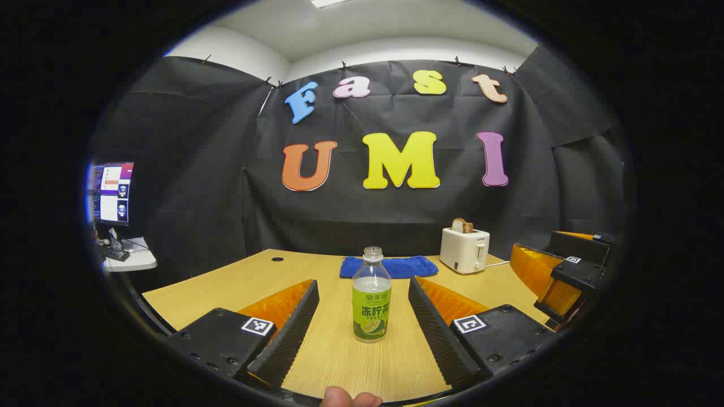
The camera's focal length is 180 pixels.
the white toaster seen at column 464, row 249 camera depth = 500 mm
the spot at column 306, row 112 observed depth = 867 mm
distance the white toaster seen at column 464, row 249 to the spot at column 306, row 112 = 1074 mm
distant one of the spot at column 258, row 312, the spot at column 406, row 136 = the spot at column 406, row 136
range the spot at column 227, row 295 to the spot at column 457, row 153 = 1036 mm
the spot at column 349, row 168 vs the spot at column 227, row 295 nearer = the spot at column 227, row 295
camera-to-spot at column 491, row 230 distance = 691 mm
